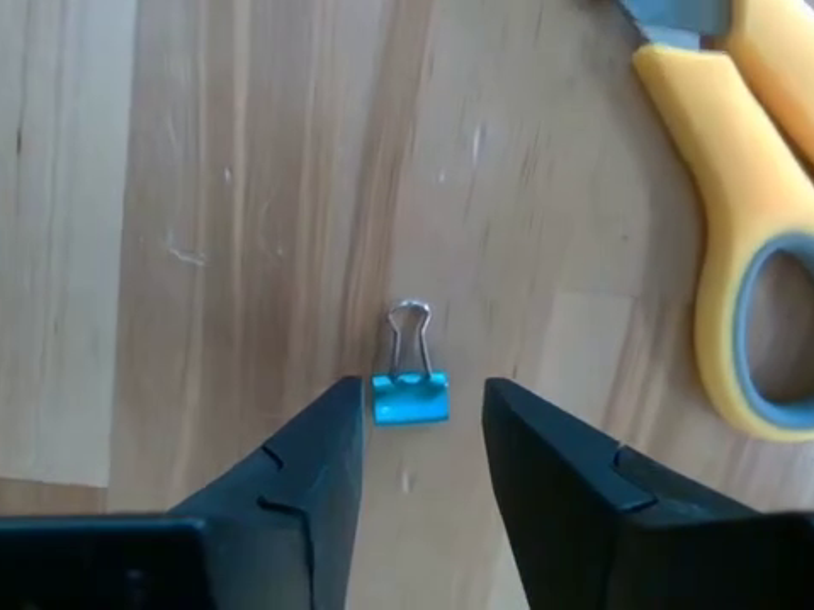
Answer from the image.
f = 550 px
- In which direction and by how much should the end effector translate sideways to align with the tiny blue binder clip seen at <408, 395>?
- Left: 0.5 cm
